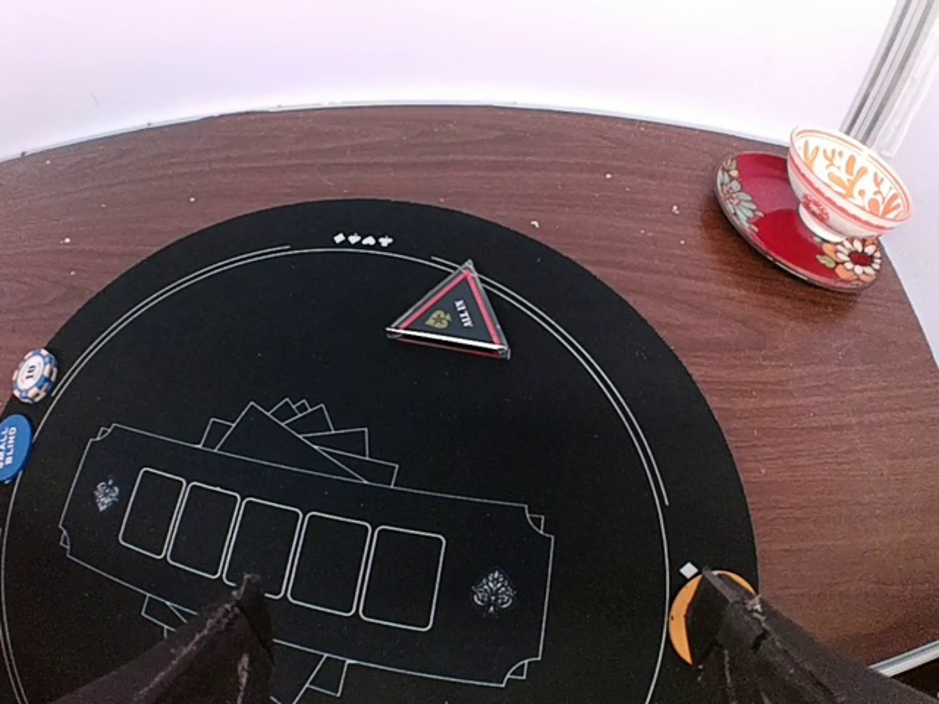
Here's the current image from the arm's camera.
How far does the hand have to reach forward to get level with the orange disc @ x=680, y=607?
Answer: 7.1 centimetres
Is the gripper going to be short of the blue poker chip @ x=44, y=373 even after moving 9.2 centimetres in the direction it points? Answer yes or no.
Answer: yes
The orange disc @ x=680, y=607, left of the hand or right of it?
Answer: right
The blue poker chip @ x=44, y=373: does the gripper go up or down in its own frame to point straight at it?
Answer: down
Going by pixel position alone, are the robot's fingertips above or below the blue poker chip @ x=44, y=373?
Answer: below
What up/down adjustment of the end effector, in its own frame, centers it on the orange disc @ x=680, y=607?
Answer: 10.4 centimetres down
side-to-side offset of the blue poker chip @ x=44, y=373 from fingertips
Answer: 29.8 centimetres left
